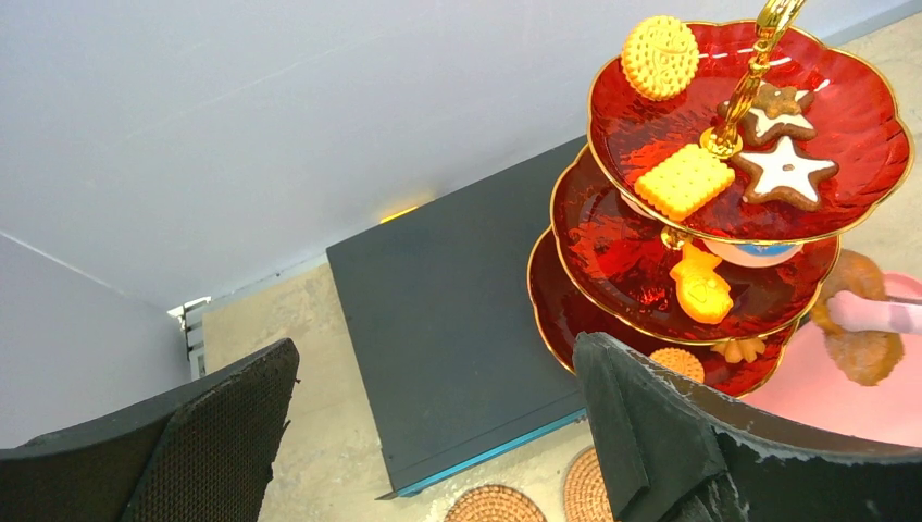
the depth move for the gold handle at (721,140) to reach the pink tray at (808,394), relative to the camera, is farther
Vertical direction in the photo, the pink tray at (808,394) to the gold handle: up.
The translation of the pink tray at (808,394) that puts it where the orange pastry at (702,288) is, in camera coordinates, is 157 millimeters left, 105 millimeters up and 110 millimeters back.
To be in the horizontal centre of the wrist-camera image, the gold handle would need to be nudged to the left.
